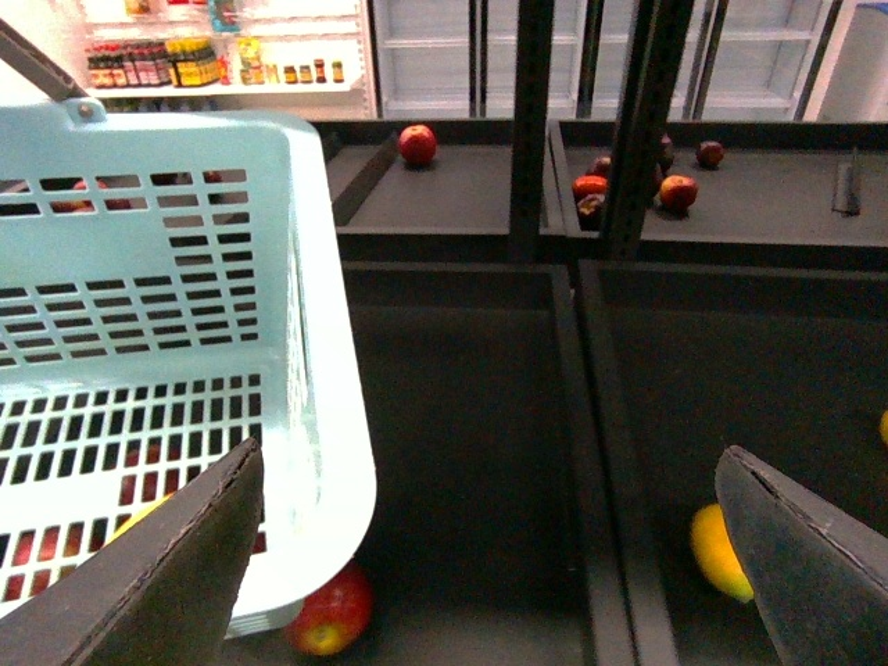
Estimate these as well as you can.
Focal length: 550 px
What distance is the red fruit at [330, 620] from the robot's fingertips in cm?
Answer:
35.2
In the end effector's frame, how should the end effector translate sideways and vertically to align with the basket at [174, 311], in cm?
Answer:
left by 21.0, down by 11.6
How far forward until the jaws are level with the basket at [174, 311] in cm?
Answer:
28.7
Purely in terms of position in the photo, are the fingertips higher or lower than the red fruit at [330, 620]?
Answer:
higher
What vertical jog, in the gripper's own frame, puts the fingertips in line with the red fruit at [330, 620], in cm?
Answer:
down by 30.0
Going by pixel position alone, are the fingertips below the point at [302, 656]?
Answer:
no
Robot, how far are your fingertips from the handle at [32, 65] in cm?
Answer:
32.2
